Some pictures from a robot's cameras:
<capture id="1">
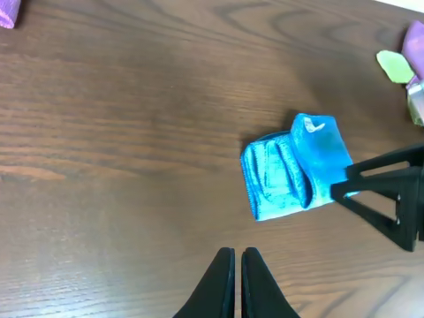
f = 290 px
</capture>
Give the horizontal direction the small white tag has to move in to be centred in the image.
left
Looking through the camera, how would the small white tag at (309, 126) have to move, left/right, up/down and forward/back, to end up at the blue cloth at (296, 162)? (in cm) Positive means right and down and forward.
[-2.1, 4.8, -1.3]
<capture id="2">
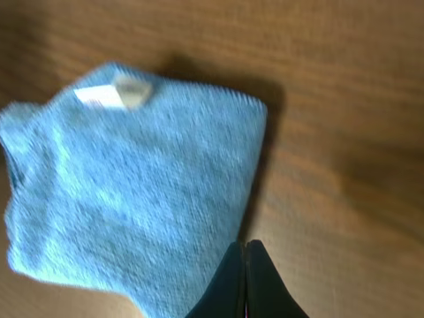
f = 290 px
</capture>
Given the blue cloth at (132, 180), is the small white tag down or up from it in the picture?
up
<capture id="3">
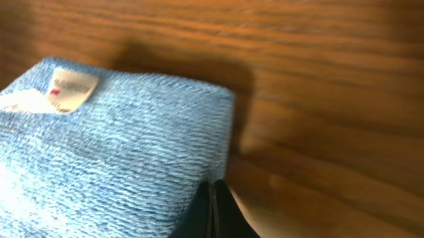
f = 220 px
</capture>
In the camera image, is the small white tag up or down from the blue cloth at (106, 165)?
up
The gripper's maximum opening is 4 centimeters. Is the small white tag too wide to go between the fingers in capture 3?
no
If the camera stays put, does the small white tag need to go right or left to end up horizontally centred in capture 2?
right
